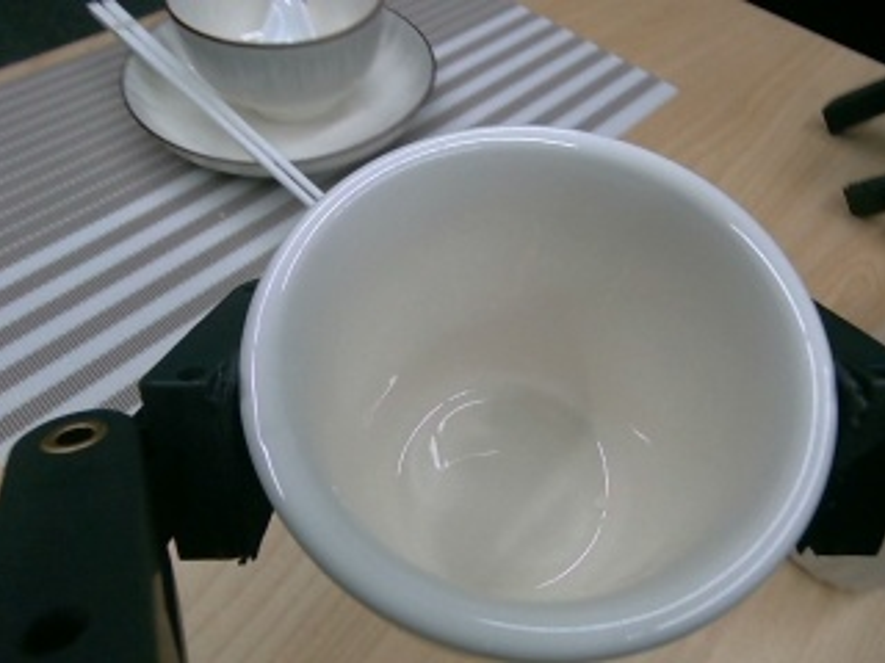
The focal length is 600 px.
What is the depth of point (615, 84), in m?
0.427
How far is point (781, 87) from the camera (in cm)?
44.2
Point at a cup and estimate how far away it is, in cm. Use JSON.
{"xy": [537, 379], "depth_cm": 11.8}
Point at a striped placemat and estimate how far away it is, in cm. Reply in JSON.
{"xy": [73, 241], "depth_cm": 31.2}
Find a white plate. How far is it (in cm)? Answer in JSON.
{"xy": [181, 125], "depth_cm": 34.7}
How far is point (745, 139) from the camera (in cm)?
40.2
